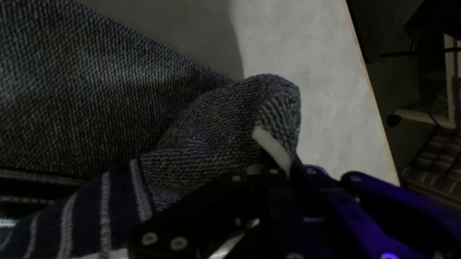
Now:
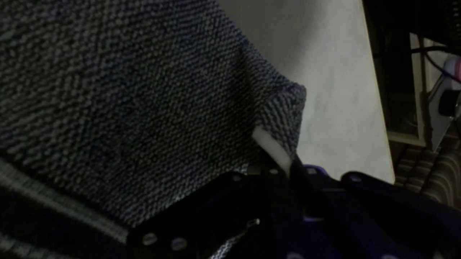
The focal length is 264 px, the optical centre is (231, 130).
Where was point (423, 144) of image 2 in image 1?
[453, 125]
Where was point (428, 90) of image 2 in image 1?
[459, 75]
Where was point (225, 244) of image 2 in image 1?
on the gripper
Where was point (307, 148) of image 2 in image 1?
hidden
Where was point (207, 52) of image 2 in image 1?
hidden
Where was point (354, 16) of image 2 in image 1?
[366, 99]
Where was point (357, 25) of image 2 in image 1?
[367, 103]
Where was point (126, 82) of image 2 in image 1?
hidden
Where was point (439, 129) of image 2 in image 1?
out of view
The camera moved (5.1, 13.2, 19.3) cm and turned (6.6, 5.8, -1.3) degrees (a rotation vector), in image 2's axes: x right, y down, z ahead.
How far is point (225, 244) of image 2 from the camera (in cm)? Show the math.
Same point in image 1: it moves with the camera, so can't triangulate
Estimated depth ≈ 11.4 cm
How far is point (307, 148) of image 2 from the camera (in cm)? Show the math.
Same point in image 1: hidden, so can't triangulate
Estimated depth ≈ 28.5 cm
